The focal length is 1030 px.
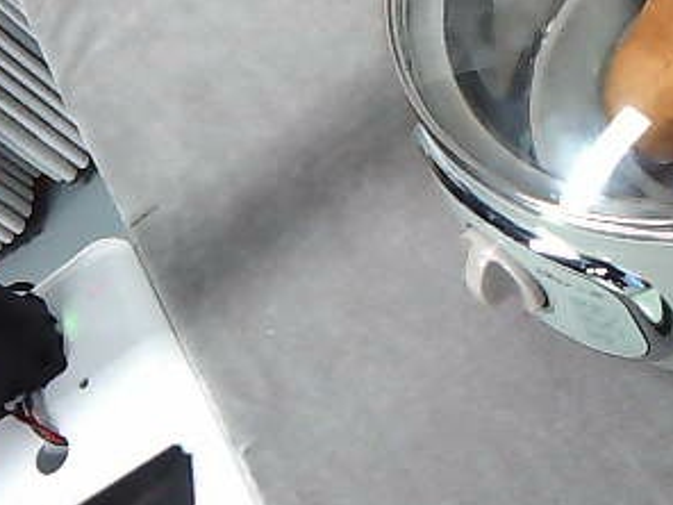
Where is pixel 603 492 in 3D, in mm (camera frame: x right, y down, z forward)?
(104, 94, 396)

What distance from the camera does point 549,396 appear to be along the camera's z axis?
424mm

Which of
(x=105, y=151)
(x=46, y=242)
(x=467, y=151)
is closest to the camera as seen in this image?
(x=467, y=151)

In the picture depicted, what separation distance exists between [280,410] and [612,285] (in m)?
0.21

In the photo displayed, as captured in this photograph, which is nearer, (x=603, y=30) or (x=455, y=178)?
(x=455, y=178)

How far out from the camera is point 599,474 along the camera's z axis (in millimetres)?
400

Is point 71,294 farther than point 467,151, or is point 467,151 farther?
point 71,294

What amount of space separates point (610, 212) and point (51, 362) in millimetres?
355

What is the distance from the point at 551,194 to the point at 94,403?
31.1cm

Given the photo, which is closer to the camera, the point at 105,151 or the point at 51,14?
the point at 105,151

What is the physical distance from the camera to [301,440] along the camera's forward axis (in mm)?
474

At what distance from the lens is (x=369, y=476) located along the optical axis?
1.472ft

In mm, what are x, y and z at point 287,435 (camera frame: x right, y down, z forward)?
(-22, 84, 479)

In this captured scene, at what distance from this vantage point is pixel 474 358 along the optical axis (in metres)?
0.45

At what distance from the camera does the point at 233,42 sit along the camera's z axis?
2.035 ft

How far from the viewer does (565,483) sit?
1.328ft

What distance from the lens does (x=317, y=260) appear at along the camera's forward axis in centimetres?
51.7

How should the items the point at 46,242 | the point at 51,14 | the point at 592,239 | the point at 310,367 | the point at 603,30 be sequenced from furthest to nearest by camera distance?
the point at 46,242 → the point at 51,14 → the point at 310,367 → the point at 603,30 → the point at 592,239

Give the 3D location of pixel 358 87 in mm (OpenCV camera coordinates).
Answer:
(12, -89, 556)

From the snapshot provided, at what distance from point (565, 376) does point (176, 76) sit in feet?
1.06

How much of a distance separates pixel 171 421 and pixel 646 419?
232 mm

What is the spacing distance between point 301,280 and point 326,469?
9.9 cm

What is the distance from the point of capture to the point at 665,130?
0.36 meters
